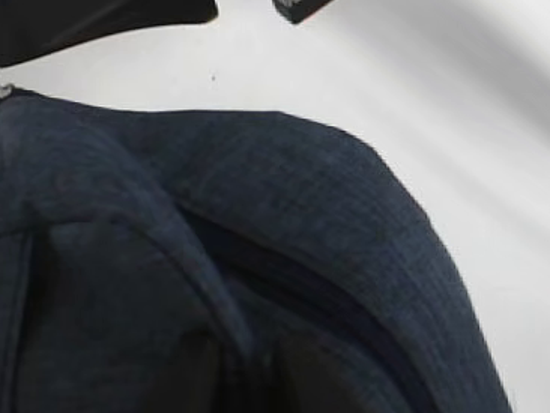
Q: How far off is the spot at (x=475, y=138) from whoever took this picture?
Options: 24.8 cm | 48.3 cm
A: 48.3 cm
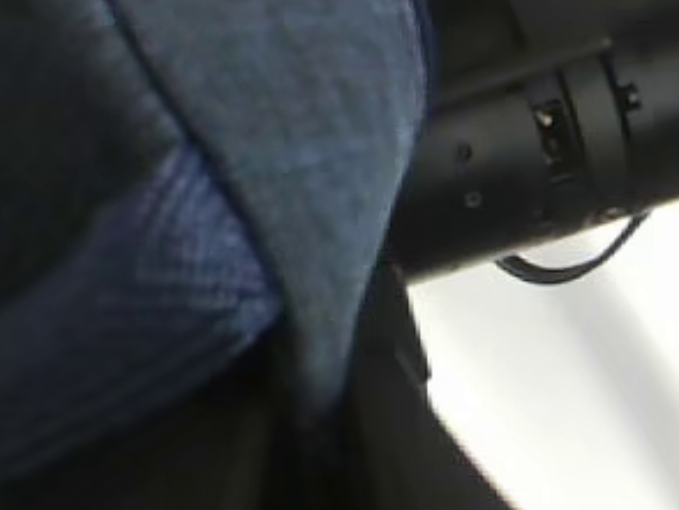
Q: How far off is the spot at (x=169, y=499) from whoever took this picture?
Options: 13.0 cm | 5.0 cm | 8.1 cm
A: 8.1 cm
